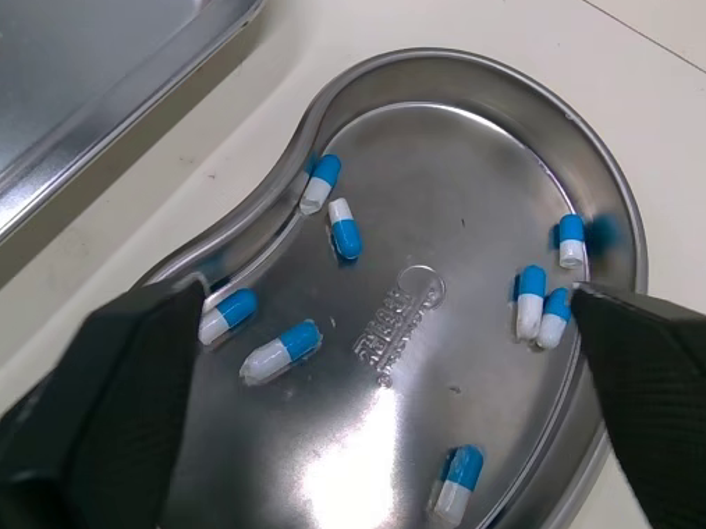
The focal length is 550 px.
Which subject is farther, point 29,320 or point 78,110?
point 78,110

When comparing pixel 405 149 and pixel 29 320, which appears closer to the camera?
pixel 29 320

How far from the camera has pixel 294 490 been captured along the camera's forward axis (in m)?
0.139

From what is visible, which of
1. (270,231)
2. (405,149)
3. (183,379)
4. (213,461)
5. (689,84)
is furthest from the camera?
(689,84)

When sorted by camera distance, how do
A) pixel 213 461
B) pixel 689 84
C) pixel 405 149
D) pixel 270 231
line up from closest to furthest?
pixel 213 461 → pixel 270 231 → pixel 405 149 → pixel 689 84

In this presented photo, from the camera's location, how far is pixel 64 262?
0.153 meters

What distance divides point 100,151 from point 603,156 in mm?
153

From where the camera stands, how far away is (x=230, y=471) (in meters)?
0.138

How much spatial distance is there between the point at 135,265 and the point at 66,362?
9.7cm

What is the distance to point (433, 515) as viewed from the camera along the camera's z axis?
141mm

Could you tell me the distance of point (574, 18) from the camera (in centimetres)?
22.8

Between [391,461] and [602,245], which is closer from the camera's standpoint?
[391,461]

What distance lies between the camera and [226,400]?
0.144 m

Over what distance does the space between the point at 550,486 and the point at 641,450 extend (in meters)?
0.063

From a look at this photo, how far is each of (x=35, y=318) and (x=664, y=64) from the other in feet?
0.829

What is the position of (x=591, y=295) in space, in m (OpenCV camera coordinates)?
(0.042, 0.005, 0.095)

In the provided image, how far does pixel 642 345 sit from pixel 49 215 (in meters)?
0.156

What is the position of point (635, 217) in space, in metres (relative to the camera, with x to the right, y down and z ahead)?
(0.088, -0.015, 0.169)

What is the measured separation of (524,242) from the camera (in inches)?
7.08

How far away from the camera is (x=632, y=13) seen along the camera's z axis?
23.6 centimetres

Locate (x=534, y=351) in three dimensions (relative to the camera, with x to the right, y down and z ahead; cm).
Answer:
(5.5, 2.6, 16.5)

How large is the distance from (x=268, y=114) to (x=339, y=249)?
5.6cm

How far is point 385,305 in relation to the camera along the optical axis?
16.3 cm
